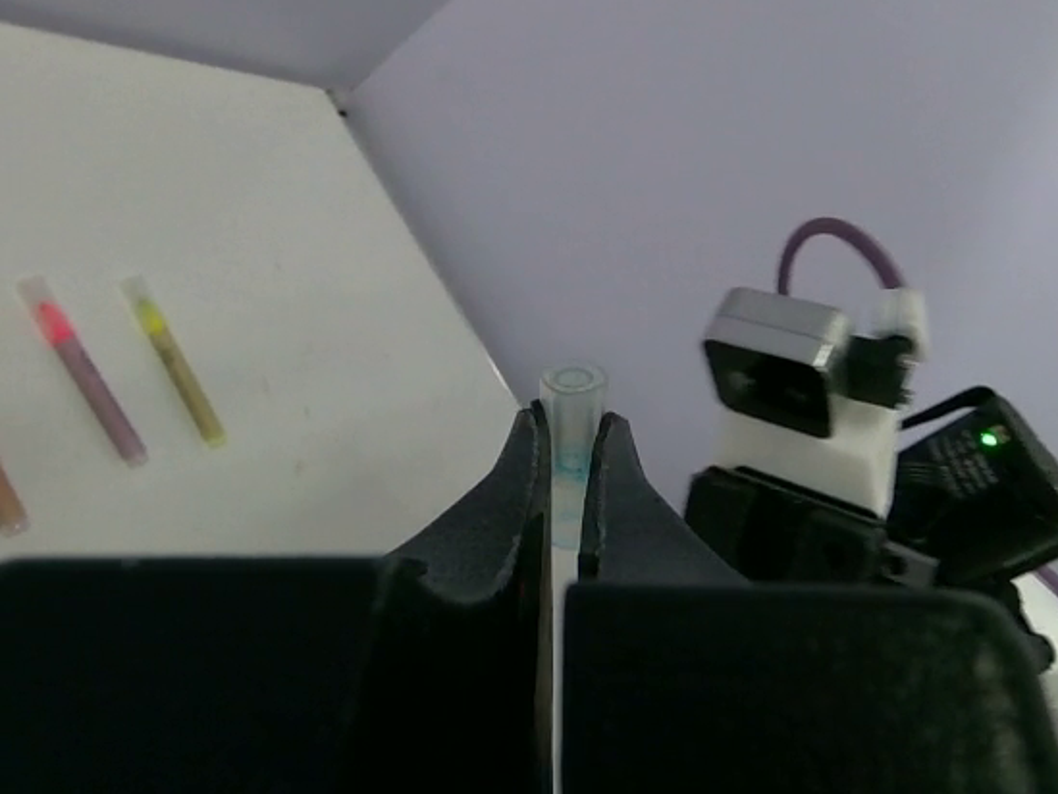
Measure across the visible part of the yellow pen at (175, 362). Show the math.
True span ≈ 12.2 cm
Edges: (130, 281), (220, 444)
Apparent span = sqrt((220 - 130)^2 + (444 - 281)^2) = 186 px
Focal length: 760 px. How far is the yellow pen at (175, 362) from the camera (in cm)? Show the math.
Depth = focal length * true span / apparent span = 760 * 12.2 / 186 = 49.8 cm
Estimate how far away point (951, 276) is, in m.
0.712
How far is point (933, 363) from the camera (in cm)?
73.1
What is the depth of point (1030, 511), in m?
0.267
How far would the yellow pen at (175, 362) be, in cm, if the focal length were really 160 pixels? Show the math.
Depth = focal length * true span / apparent span = 160 * 12.2 / 186 = 10.5 cm
